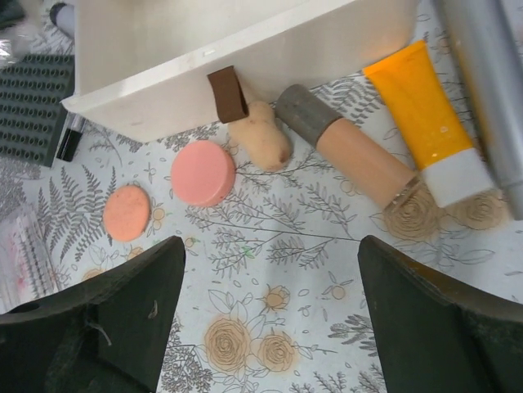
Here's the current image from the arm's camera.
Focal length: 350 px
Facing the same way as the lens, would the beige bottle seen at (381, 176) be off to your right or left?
Right.
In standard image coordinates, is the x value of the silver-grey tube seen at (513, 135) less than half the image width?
No.
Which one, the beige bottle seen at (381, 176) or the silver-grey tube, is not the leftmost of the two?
The silver-grey tube.
